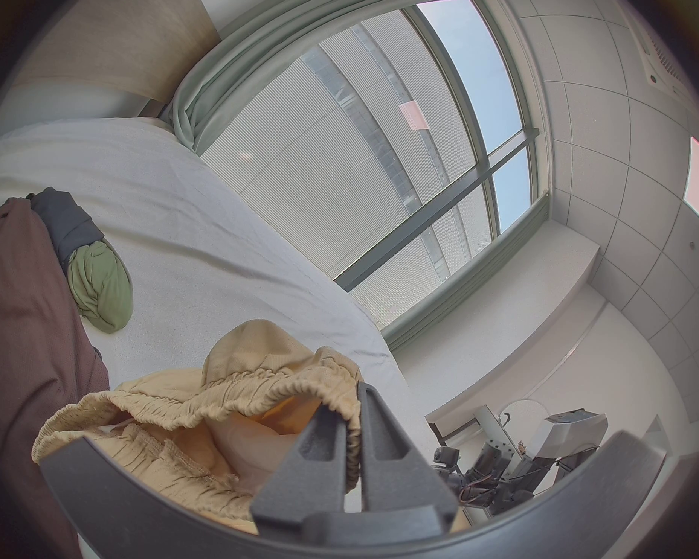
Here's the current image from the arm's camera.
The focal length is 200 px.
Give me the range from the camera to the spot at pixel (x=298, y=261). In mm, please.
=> 1057 millimeters or so.
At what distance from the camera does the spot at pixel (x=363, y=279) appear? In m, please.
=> Somewhere near 1.511 meters.
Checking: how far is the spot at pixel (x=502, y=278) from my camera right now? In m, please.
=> 1.797 meters from the camera.
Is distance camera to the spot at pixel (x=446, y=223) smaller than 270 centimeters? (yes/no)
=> yes
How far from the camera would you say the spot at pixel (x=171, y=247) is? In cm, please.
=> Estimated at 32.4 centimeters.
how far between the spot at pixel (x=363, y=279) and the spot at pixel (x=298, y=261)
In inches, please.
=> The distance is about 23.9 inches.
